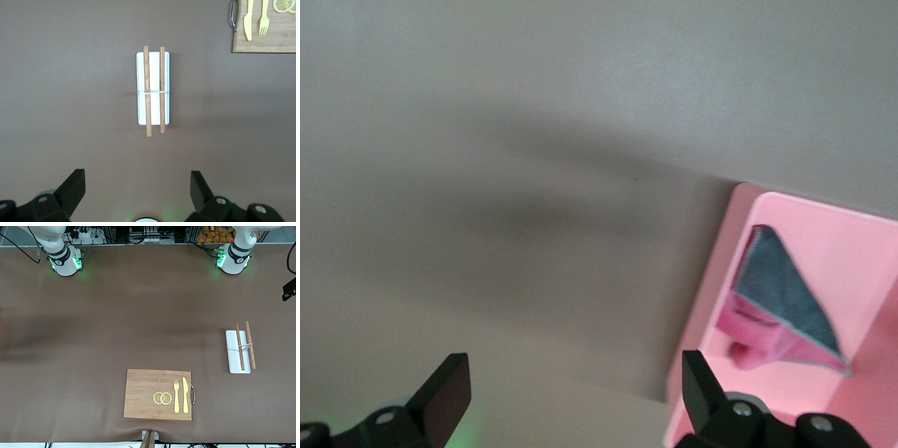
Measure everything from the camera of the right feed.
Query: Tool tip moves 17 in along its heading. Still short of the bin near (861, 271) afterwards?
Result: No.
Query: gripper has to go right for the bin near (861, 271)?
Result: Yes.
